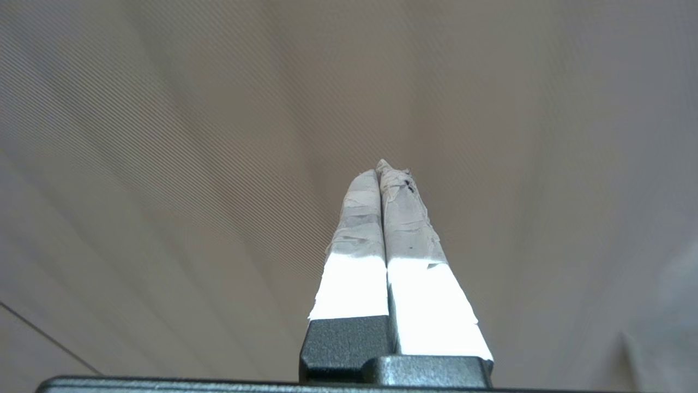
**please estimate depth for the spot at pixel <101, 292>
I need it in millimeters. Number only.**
269

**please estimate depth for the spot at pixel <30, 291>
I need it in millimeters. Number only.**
261

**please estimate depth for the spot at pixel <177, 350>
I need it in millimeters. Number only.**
308

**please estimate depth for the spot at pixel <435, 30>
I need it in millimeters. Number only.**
164

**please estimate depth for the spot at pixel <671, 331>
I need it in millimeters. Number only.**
320

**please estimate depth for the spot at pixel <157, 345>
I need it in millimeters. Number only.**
303

